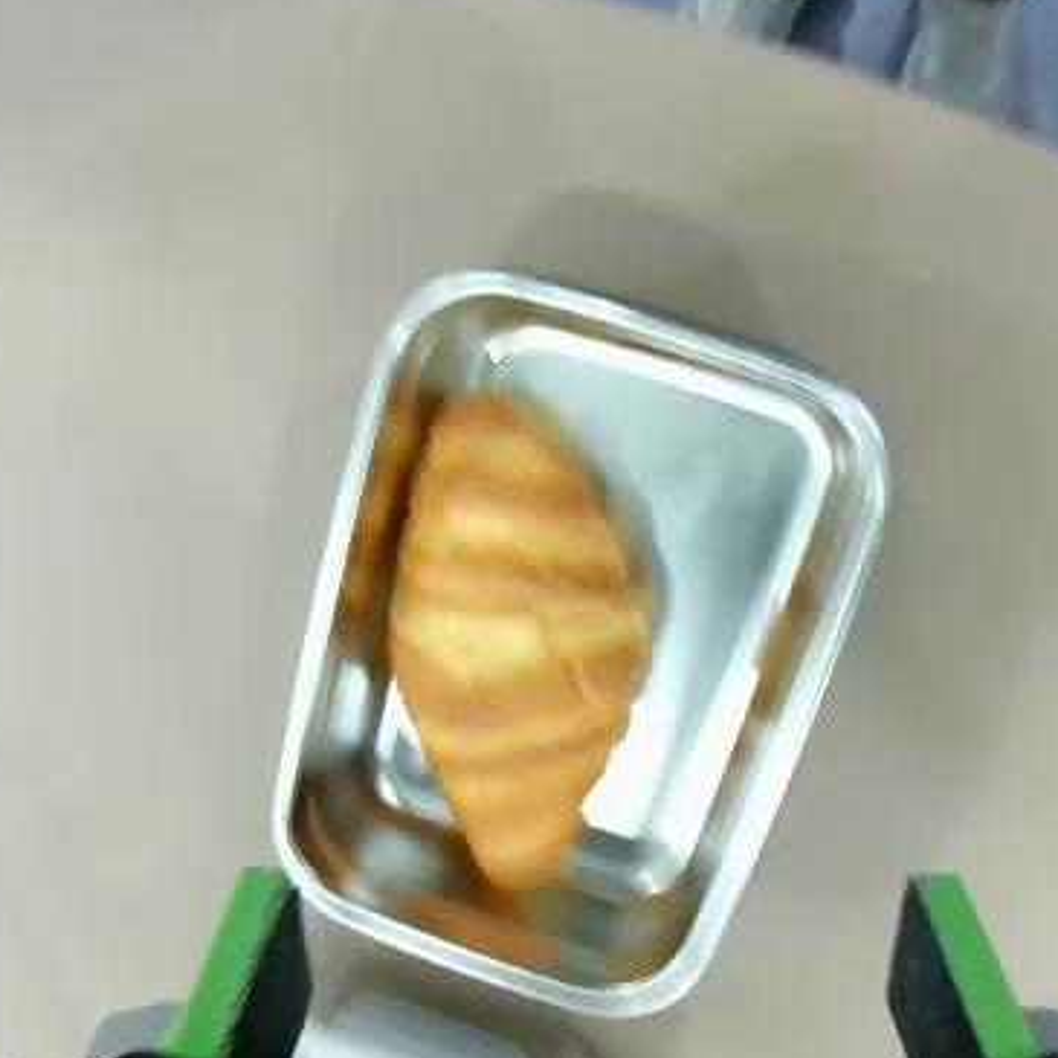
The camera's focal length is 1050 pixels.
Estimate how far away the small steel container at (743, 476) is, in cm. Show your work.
Real size ~ 12.9 cm
Edges: (324, 565), (808, 726)
Size in pixels = sqrt((808 - 324)**2 + (726 - 565)**2) = 510 px
Distance from the camera = focal length * real size / size in pixels = 1050 * 12.9 / 510 = 26.6 cm
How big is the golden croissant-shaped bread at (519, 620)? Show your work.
Real size ~ 12.0 cm
Edges: (472, 848), (558, 437)
Size in pixels = sqrt((558 - 472)**2 + (848 - 437)**2) = 420 px
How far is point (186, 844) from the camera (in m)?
0.358
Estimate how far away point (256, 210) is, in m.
0.295
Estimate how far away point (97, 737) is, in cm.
35.3
